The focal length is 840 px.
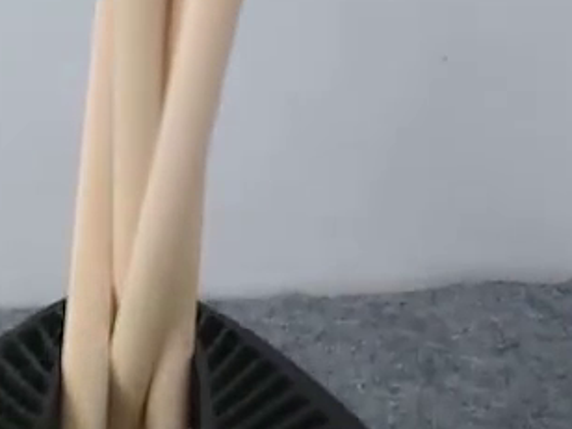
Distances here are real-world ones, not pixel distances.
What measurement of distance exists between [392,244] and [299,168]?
0.216ft

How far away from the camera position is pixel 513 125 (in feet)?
1.337

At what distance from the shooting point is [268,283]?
438 millimetres

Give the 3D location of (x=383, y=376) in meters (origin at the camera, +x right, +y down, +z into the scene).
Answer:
(0.043, 0.072, 0.391)

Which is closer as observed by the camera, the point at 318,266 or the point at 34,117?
the point at 34,117

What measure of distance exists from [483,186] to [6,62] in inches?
9.46

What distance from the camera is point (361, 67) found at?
38.3cm

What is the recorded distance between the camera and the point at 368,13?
367 millimetres

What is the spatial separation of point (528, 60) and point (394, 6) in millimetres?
67

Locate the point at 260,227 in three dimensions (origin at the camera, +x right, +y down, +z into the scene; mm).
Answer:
(-13, 7, 439)

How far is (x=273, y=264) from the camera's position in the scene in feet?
1.471

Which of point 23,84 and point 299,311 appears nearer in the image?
point 23,84

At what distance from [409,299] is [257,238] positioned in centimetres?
8.3

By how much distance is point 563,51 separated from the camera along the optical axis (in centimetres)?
38.3

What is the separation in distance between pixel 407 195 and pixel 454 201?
24 mm

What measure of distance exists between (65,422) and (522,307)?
0.341 m

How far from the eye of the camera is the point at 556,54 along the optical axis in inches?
15.12

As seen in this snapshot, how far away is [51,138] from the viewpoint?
15.61 inches

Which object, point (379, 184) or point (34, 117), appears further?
point (379, 184)

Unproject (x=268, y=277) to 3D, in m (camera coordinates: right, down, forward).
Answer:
(-0.009, 0.033, 0.443)

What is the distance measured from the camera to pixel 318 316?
41.7 centimetres
